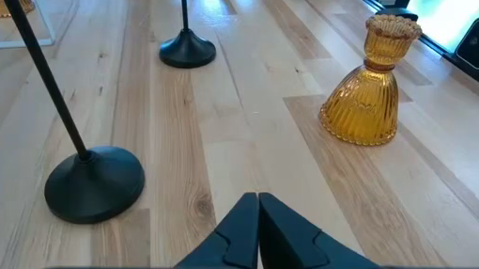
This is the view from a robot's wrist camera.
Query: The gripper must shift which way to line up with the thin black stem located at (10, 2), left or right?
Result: left
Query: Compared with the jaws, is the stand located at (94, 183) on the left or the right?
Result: left
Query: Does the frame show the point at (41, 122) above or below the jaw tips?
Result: above
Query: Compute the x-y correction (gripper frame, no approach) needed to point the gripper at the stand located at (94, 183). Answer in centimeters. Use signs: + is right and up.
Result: [-10.6, -3.6]
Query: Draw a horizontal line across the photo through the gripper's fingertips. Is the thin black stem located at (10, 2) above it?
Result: yes
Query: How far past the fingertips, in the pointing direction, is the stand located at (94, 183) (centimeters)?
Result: 9.6
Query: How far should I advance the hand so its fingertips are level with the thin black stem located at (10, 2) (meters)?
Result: 0.058
